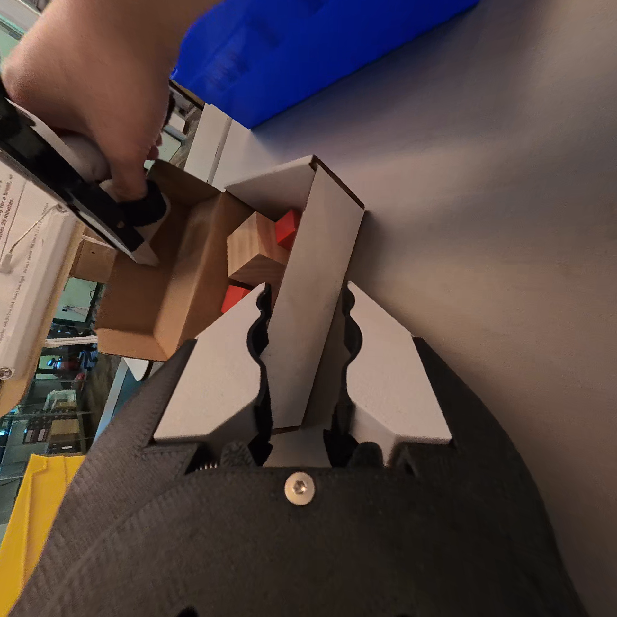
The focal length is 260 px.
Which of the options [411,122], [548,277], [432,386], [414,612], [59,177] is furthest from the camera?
[411,122]

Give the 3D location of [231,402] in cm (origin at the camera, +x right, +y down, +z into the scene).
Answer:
(-2.1, 2.6, 7.1)

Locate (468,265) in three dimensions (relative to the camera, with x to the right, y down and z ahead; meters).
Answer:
(0.077, -0.021, 0.124)

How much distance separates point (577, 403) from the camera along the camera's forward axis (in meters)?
0.090

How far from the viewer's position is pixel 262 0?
175mm

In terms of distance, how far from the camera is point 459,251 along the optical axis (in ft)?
0.420

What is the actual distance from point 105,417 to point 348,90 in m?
0.623

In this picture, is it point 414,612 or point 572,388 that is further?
point 572,388

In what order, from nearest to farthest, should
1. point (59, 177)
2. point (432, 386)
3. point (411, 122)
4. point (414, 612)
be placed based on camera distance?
point (414, 612) < point (432, 386) < point (59, 177) < point (411, 122)

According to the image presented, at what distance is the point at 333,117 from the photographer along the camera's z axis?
22.3 cm

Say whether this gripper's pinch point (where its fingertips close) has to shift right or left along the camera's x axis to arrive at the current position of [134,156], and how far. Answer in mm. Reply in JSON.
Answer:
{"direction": "left", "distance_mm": 113}

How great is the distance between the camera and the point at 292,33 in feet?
0.635

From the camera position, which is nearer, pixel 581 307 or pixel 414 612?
pixel 414 612

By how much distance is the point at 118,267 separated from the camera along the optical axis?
237mm

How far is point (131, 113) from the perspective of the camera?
0.492ft

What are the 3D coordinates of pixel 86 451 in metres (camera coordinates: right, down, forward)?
(-2.509, 1.613, 2.923)

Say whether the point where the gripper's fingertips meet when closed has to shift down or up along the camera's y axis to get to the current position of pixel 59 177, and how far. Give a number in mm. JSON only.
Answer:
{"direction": "up", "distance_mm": 59}

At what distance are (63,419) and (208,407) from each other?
15.670 ft

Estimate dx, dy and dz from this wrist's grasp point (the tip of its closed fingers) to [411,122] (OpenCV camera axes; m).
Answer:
(0.066, -0.104, 0.013)

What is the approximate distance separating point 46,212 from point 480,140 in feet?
1.345

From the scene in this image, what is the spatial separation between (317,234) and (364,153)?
88 mm

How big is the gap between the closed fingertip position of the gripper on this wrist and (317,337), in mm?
36

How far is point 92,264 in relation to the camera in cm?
312.4

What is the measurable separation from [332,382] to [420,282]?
7.8cm

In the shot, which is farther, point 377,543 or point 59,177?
point 59,177

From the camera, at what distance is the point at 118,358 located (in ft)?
11.219
